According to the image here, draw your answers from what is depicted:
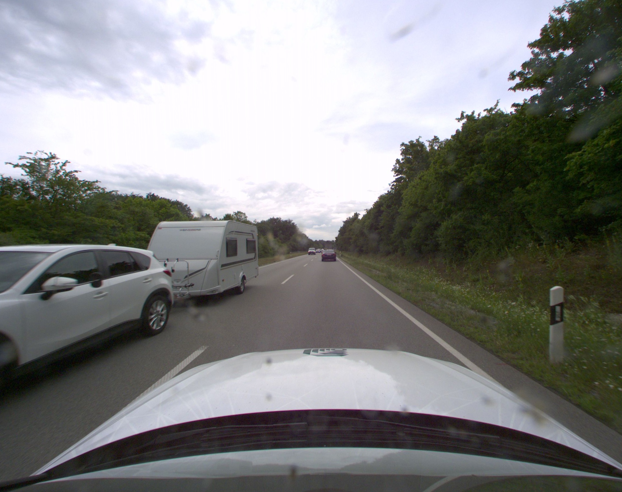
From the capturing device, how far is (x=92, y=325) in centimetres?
371

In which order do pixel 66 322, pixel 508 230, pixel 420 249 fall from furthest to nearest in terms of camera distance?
1. pixel 420 249
2. pixel 508 230
3. pixel 66 322

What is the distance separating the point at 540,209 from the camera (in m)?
11.7

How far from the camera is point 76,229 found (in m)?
20.3

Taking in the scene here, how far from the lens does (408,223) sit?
839 inches

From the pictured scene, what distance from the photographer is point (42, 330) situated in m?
3.22

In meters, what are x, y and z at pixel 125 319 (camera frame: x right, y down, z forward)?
(-2.86, 1.13, 4.26)

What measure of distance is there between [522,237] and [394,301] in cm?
777

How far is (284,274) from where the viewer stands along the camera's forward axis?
16.4 metres

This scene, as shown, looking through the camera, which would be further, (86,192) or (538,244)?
(86,192)

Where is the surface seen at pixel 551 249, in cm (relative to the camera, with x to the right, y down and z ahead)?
(917, 14, 973)

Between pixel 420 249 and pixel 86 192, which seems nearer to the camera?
pixel 420 249

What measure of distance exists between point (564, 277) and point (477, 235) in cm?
576

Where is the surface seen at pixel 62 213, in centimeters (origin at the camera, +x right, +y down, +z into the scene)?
(-1902, -246, 2133)

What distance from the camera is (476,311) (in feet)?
20.3

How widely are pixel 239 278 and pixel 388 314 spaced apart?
527cm

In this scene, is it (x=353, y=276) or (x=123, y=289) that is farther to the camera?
(x=353, y=276)

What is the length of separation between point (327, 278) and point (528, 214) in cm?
961

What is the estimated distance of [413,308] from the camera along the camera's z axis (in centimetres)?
657

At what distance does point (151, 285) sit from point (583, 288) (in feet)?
34.2

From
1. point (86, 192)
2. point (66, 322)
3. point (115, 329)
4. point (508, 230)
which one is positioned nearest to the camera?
point (66, 322)

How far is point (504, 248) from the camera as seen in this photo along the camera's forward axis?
1179cm

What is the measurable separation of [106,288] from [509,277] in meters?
12.2
